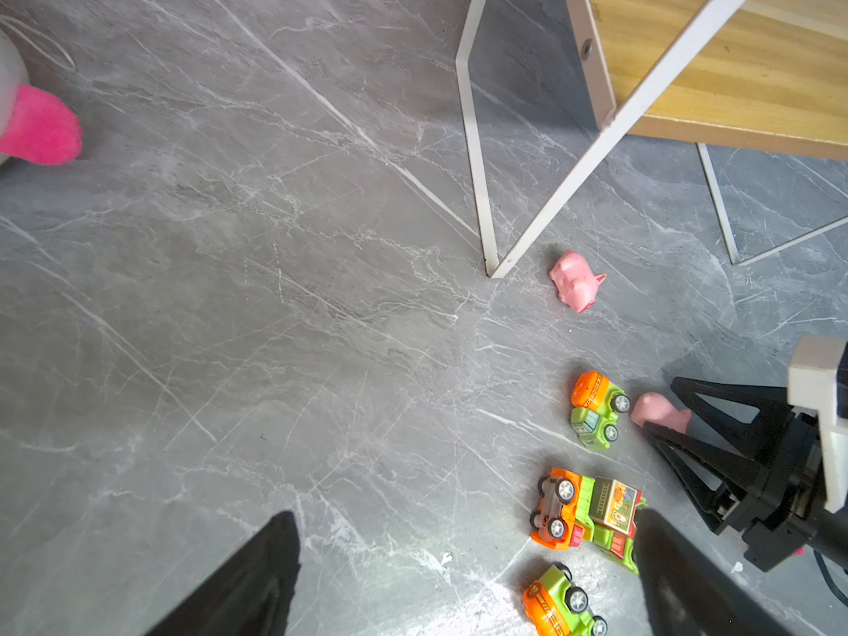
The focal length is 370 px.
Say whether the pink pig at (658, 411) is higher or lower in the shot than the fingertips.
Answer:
higher
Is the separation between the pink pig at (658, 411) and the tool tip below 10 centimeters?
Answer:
nope
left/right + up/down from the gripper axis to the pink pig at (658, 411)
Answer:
15.1 centimeters right, 10.7 centimeters down
